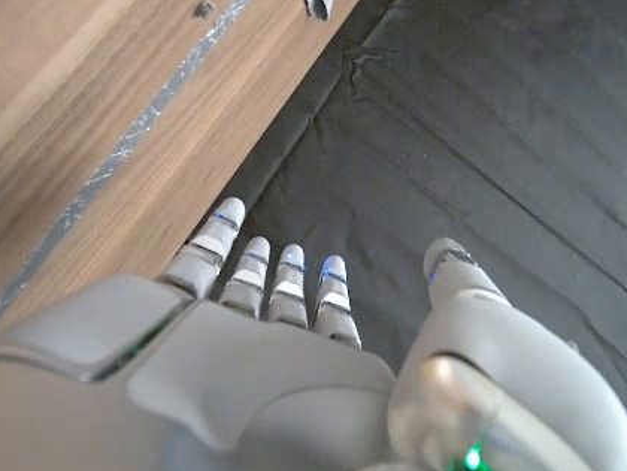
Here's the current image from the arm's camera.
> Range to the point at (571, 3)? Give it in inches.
about 24.4 in
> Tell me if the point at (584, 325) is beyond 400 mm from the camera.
yep
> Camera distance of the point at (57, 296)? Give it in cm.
about 27.4 cm
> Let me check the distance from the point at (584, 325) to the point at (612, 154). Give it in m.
about 0.294 m
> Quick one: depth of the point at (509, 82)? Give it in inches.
about 22.9 in
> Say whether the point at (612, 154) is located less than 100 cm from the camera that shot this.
yep
